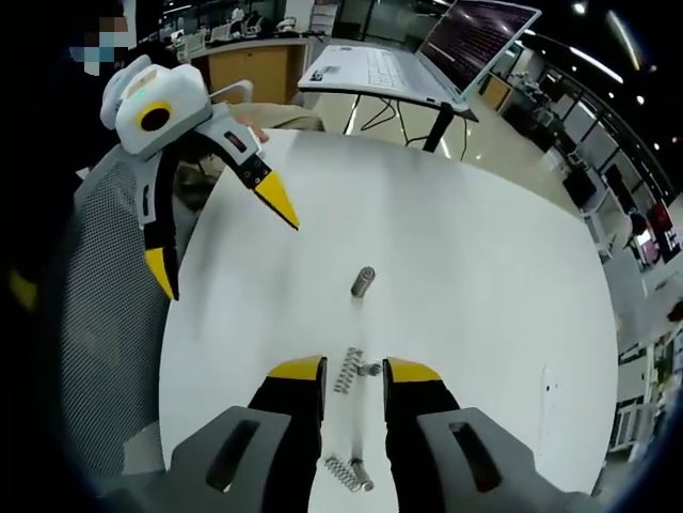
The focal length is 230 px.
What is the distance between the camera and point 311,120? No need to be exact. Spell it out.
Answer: Seven hundred twenty-one millimetres.
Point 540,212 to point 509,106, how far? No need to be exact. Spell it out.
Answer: Four thousand three hundred twenty-five millimetres.
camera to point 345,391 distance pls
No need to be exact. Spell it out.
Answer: Two hundred eleven millimetres.
